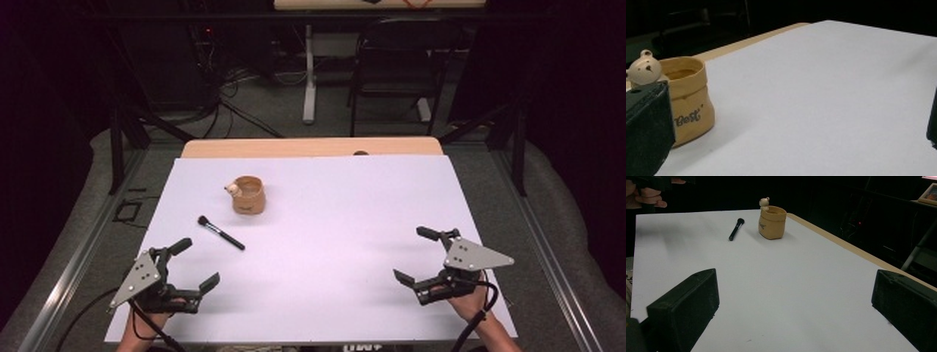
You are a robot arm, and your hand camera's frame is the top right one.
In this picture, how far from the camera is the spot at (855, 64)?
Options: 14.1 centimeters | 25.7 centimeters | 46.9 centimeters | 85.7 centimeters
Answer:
46.9 centimeters
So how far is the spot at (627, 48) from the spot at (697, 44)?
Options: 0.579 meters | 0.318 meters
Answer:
0.579 meters
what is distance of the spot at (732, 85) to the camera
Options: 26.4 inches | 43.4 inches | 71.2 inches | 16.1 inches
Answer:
16.1 inches
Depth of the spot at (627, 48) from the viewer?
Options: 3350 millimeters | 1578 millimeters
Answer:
1578 millimeters
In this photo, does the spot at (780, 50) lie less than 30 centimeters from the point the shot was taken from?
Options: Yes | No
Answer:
No
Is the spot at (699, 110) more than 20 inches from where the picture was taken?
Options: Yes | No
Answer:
No
